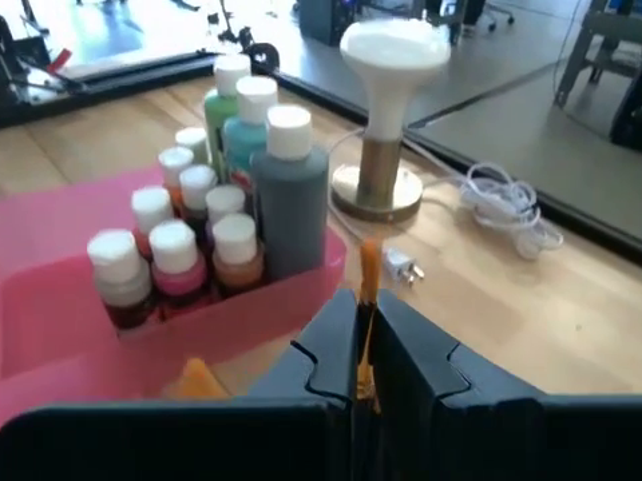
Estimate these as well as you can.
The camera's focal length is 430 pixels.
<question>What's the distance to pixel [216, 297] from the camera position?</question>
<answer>31.0cm.</answer>
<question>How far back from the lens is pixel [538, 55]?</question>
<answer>350.5cm.</answer>
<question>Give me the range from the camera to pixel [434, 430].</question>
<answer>6.1cm.</answer>
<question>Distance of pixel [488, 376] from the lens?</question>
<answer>6.3cm.</answer>
